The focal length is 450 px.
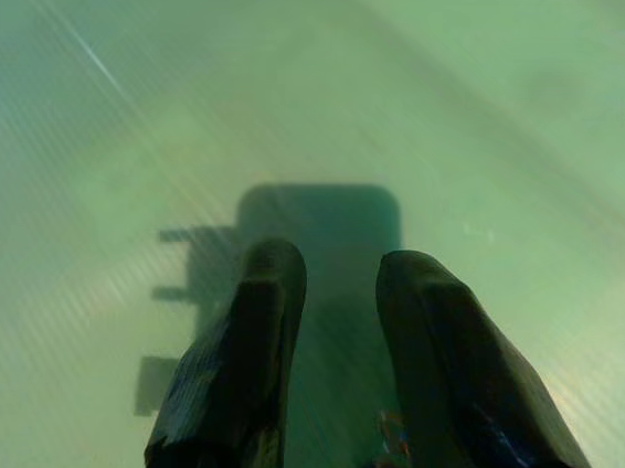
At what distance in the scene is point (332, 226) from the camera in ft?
0.426

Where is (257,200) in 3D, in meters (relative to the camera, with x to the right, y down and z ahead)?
(-0.017, -0.010, 0.134)

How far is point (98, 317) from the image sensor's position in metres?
0.127

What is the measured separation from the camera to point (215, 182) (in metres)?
0.136

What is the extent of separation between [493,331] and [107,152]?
0.419 ft

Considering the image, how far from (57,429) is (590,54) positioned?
0.634 ft

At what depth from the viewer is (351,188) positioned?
132 millimetres

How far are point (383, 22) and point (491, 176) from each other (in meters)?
0.065

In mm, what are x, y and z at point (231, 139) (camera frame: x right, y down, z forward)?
(-26, -30, 139)

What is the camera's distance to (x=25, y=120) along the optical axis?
0.151 metres

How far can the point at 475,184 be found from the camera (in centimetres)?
12.8

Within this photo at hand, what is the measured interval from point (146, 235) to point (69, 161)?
0.040 metres

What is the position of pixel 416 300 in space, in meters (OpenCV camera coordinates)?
(0.018, 0.012, 0.076)

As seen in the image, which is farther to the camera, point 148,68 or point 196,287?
point 148,68

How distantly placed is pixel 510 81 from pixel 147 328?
13.3cm

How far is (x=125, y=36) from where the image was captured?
15.8 cm

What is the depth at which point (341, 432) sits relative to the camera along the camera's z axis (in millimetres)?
94

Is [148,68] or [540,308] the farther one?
[148,68]

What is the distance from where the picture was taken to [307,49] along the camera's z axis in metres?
0.148

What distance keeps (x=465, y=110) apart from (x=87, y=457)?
0.145 m
